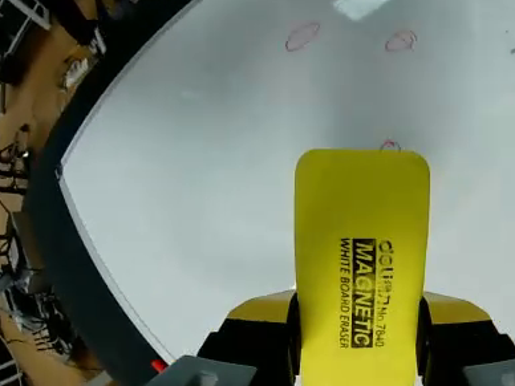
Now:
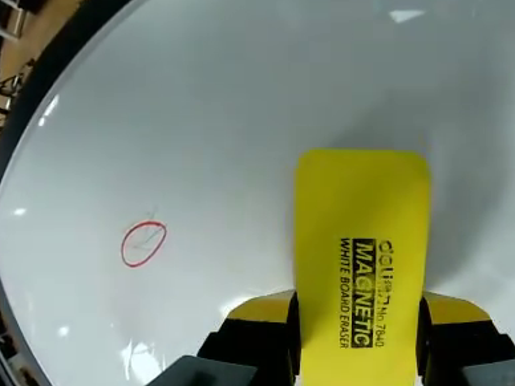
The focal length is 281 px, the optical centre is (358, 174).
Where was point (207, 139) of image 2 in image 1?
out of view
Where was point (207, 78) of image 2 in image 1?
out of view
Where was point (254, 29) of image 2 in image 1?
out of view
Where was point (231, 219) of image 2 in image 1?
[355, 14]
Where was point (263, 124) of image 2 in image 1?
out of view
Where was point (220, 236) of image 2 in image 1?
[351, 21]
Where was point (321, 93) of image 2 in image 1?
out of view
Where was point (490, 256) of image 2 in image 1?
[462, 17]
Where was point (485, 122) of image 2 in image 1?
out of view
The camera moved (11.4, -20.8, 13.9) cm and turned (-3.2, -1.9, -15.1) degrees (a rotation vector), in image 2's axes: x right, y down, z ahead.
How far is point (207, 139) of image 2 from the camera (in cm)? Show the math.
In image 1: out of view, so can't triangulate
Depth by eye ≈ 12.4 cm
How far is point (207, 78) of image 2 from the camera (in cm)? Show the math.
In image 1: out of view, so can't triangulate
Depth by eye ≈ 12.4 cm
